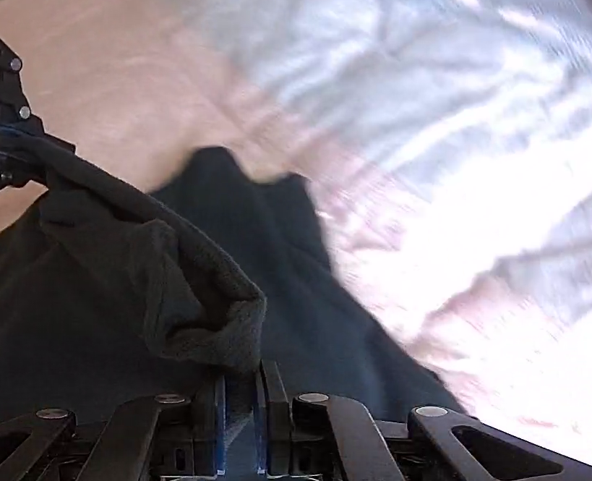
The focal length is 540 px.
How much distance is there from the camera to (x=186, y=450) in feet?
0.303

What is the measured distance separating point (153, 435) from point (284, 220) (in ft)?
0.872

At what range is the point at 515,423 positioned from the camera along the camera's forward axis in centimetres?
23.9

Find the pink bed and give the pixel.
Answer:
[492, 120]

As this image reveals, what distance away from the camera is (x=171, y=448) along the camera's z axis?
8.8 cm

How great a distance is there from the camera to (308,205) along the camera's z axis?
36.0 cm

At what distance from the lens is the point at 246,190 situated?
360 mm

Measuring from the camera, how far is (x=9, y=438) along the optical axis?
0.242 feet

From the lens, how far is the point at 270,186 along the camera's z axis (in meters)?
0.372

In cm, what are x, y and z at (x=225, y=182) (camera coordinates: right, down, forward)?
(-4.9, -4.1, 37.3)

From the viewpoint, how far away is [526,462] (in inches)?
2.86

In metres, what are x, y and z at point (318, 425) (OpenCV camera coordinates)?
(0.004, 0.034, 0.095)
